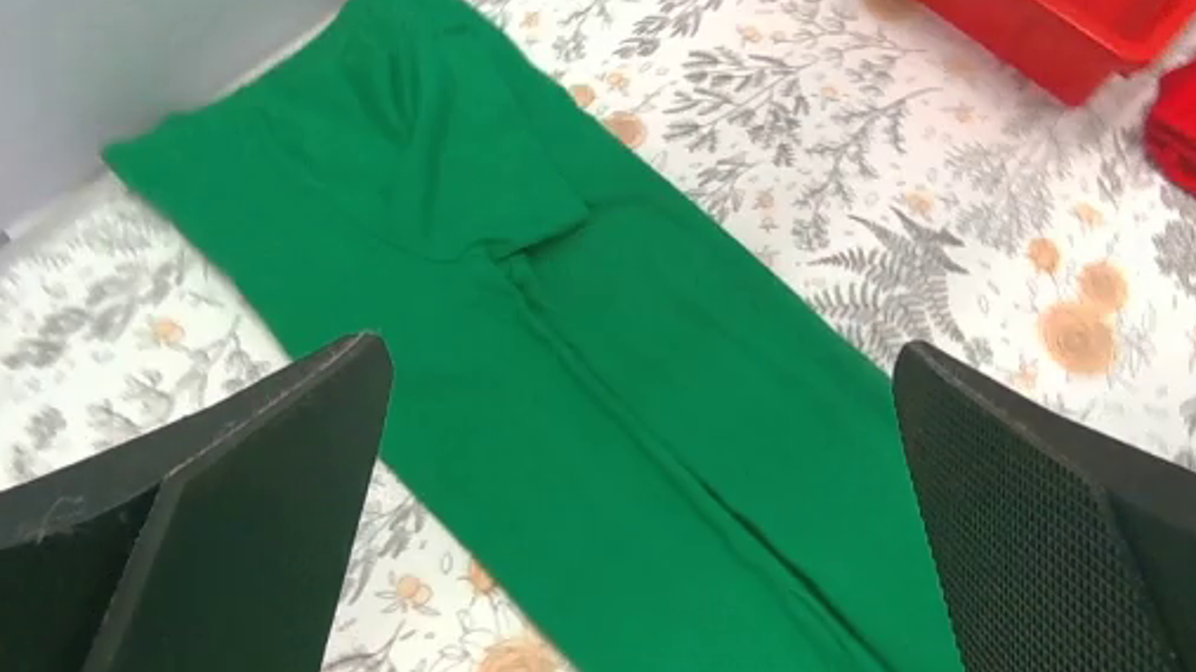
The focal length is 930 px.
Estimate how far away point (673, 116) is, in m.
0.60
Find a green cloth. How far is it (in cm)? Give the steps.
Location: (642, 432)
Opposite edges: (472, 547), (769, 275)
Span in the image = sqrt((769 - 472)^2 + (547 - 275)^2) = 403 px
Physical span: about 22.2 cm
Depth = focal length * physical span / span in the image = 930 * 22.2 / 403 = 51.2 cm
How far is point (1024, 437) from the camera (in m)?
0.10
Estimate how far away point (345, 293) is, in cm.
52.0
